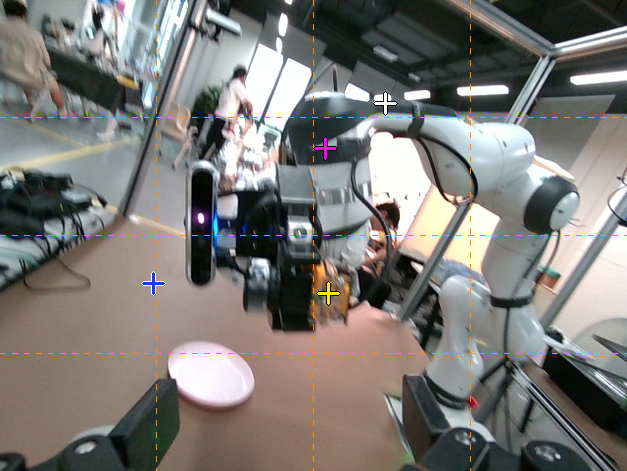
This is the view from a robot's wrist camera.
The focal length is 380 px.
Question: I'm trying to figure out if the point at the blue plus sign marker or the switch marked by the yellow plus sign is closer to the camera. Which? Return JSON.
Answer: {"estimate": "switch marked by the yellow plus sign"}

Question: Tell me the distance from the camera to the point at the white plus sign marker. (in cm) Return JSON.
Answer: {"estimate_cm": 54.4}

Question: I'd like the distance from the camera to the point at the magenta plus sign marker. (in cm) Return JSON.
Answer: {"estimate_cm": 50.0}

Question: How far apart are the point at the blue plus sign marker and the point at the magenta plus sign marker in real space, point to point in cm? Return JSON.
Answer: {"estimate_cm": 76.9}

